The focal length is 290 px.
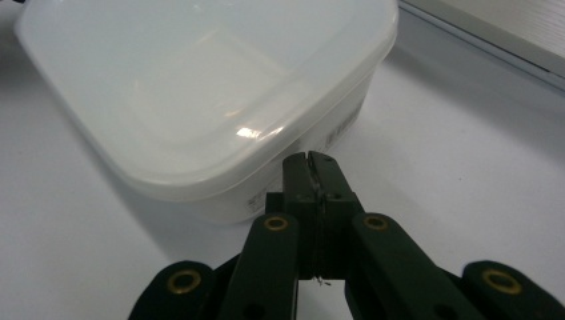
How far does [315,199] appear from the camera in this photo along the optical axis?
0.078m

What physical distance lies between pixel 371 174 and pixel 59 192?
0.530ft

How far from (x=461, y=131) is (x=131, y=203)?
0.573ft

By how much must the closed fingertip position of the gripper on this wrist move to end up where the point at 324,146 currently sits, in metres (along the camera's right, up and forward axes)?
(0.012, 0.013, 0.029)

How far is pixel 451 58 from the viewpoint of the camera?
17.1cm

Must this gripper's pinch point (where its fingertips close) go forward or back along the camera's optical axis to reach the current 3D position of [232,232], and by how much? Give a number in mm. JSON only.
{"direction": "forward", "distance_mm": 21}

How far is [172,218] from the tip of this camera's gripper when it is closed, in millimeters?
72

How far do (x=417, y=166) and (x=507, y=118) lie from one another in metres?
0.058

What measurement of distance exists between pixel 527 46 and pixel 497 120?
0.043 metres

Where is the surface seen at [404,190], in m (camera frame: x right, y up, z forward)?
(0.059, -0.015, 0.140)

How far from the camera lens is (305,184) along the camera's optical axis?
86 mm

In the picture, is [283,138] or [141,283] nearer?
[283,138]

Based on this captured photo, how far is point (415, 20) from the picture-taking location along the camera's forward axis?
0.610 ft

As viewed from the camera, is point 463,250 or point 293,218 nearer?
point 293,218

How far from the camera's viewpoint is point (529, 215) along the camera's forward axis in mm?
131

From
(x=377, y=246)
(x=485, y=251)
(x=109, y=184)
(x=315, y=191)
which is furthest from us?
(x=109, y=184)

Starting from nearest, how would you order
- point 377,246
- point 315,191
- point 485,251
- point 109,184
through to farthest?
point 377,246
point 315,191
point 485,251
point 109,184

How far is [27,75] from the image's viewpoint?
0.185m

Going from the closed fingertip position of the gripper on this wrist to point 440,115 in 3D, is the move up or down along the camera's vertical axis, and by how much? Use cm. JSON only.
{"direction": "up", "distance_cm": 3.1}

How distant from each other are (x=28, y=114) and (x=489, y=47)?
275 millimetres

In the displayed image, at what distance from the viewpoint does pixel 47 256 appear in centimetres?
13.7

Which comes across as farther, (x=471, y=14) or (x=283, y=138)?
(x=471, y=14)

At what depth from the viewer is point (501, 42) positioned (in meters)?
0.160

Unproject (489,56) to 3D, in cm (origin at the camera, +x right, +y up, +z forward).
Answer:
(12.3, 6.1, 17.0)

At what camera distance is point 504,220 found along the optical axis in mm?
131

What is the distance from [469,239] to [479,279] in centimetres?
8.9

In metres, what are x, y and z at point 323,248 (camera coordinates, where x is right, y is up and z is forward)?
(0.011, -0.023, 0.076)
